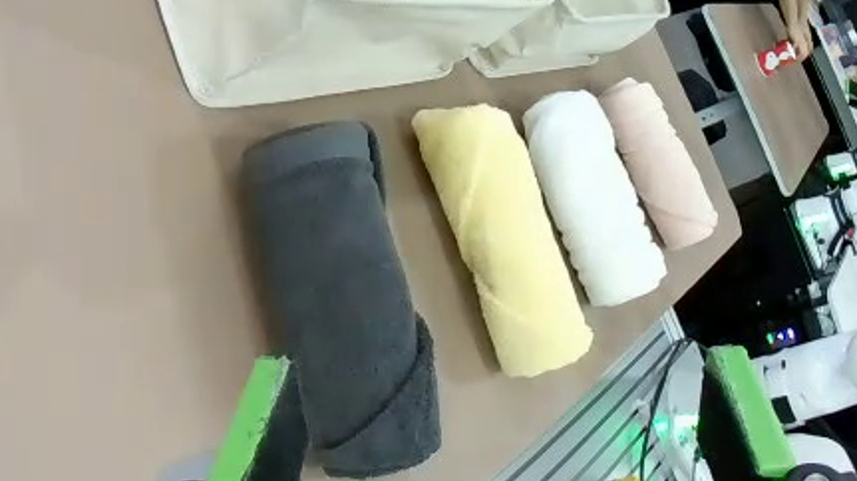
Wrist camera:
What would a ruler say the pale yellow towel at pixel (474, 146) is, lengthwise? 212 mm or so.
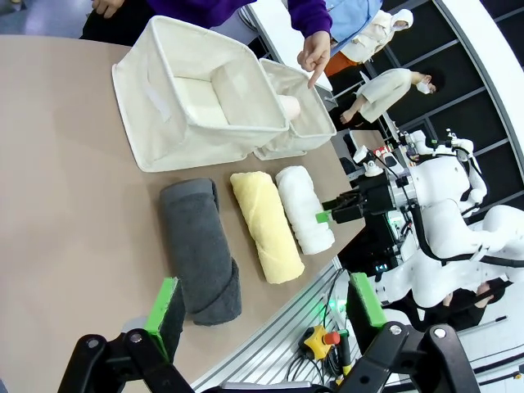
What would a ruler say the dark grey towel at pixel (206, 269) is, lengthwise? 199 mm or so.
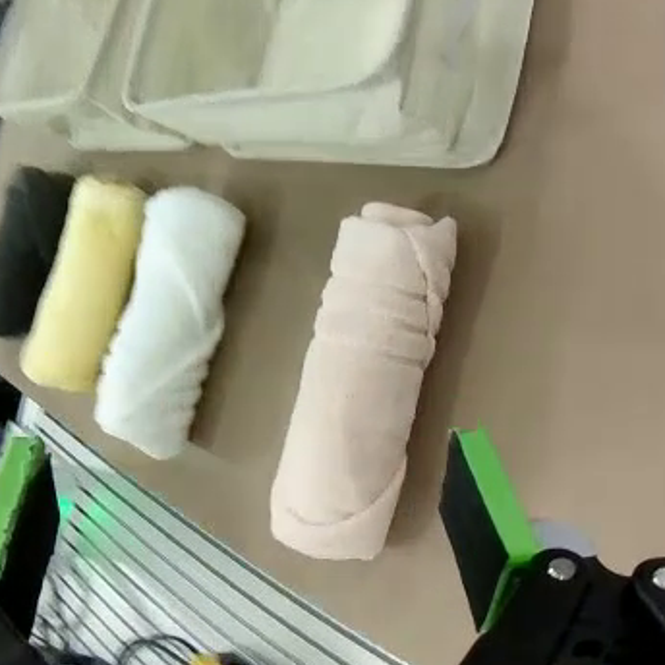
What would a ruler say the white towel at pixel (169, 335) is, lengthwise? 204 mm or so.
